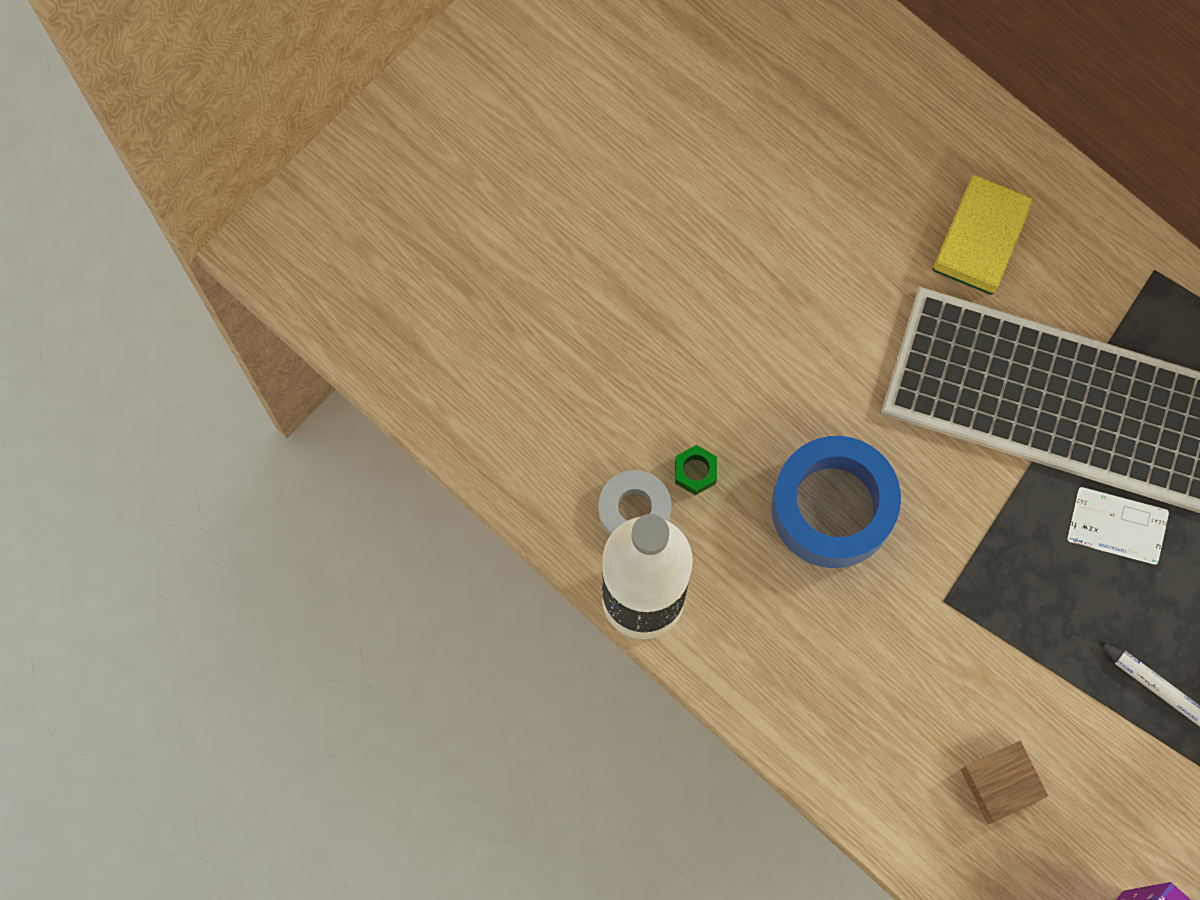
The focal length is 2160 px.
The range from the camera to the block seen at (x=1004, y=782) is 6.3 ft.
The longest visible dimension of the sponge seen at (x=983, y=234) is 0.3 ft.
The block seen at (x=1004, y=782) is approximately 0.2 ft in width.
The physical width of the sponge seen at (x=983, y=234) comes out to 0.2 ft.
